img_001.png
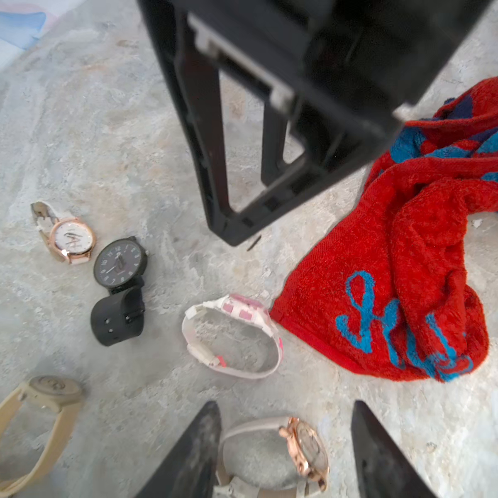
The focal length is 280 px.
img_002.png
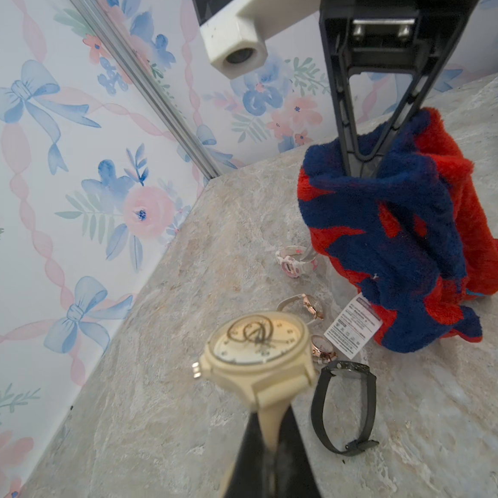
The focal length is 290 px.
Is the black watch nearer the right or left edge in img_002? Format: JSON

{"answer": "right"}

